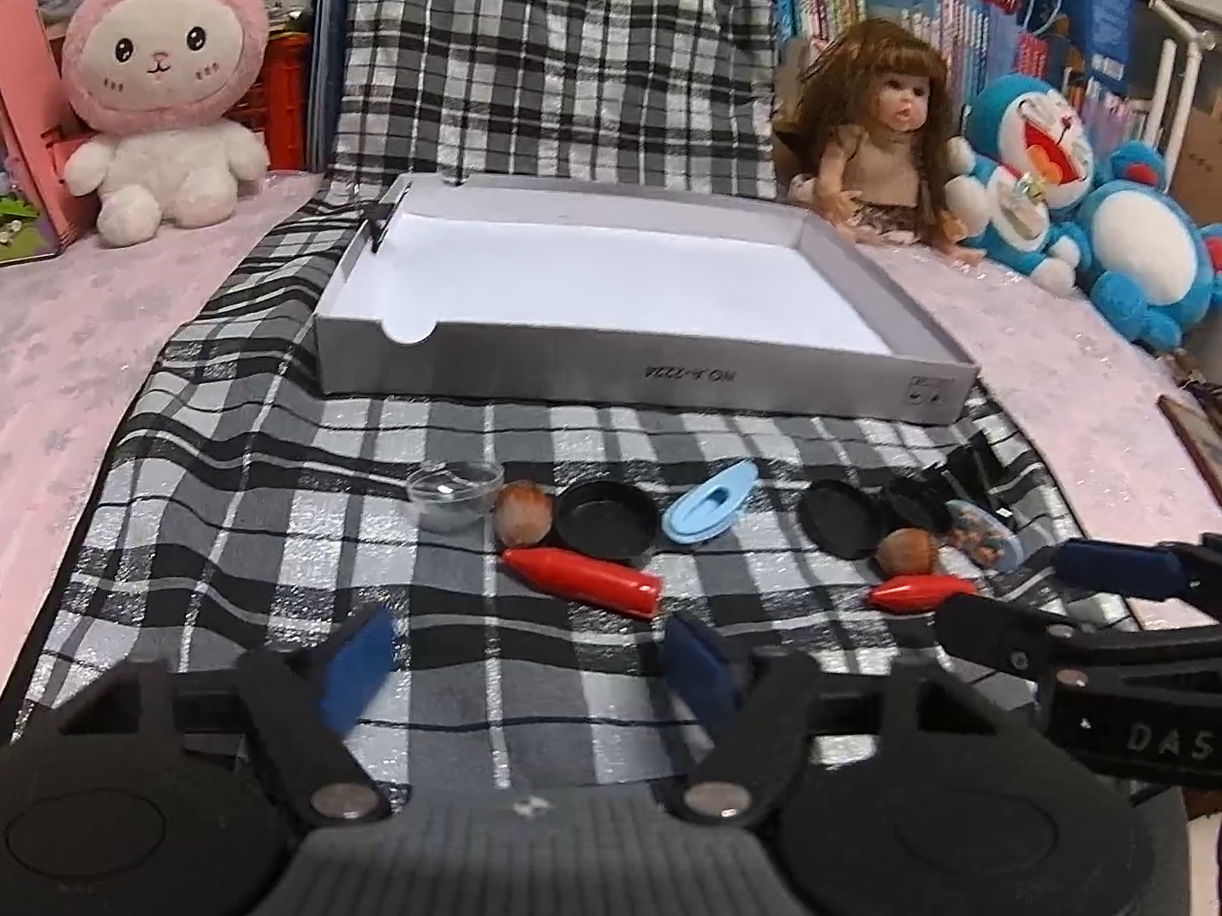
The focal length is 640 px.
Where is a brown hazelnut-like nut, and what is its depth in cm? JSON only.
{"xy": [522, 509], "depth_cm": 18.8}
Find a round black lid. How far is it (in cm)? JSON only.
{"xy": [605, 518], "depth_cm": 19.9}
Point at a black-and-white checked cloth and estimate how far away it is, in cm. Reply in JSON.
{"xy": [216, 568], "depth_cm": 17.1}
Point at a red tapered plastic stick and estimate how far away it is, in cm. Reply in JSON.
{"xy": [581, 583], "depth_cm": 17.6}
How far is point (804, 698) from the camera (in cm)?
8.0
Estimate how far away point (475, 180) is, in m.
0.407
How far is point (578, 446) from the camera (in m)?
0.233
